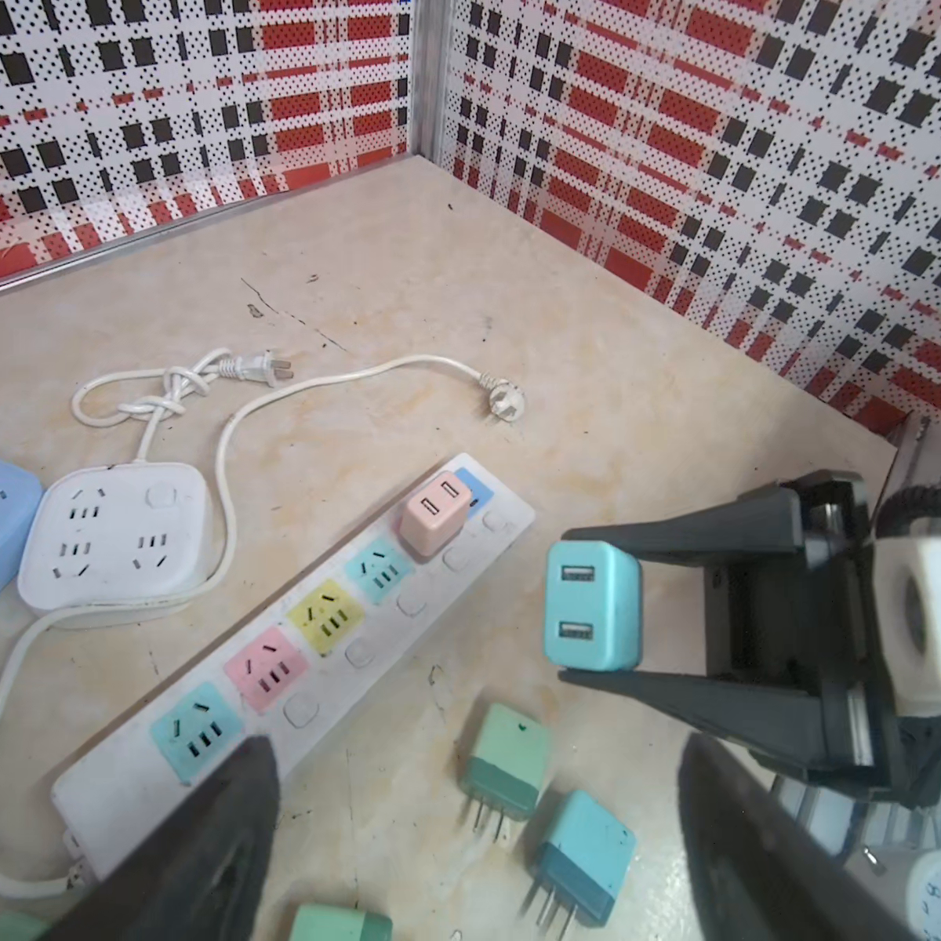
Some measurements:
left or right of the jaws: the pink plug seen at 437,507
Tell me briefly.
Left!
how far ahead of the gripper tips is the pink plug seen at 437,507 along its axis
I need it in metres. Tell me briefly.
0.220m in the pointing direction.
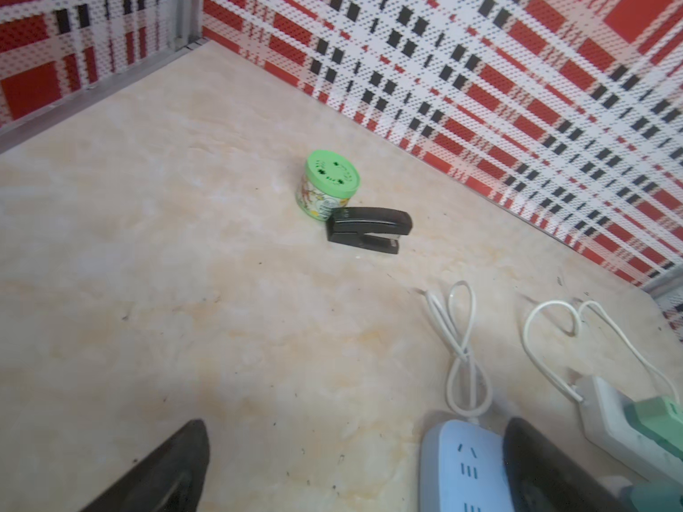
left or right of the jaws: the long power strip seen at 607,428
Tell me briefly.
Right!
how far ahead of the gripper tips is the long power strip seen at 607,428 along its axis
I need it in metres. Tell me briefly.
0.169m in the pointing direction.
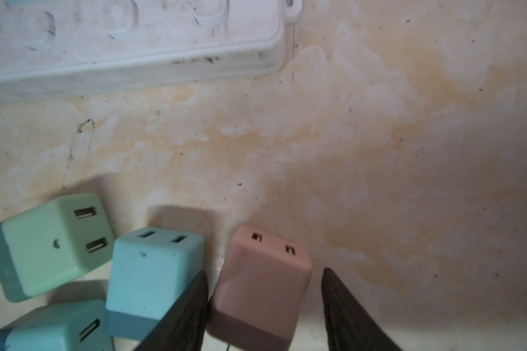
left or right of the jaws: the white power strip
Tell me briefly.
Left!
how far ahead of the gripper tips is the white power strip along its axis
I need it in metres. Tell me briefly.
0.046m in the pointing direction.
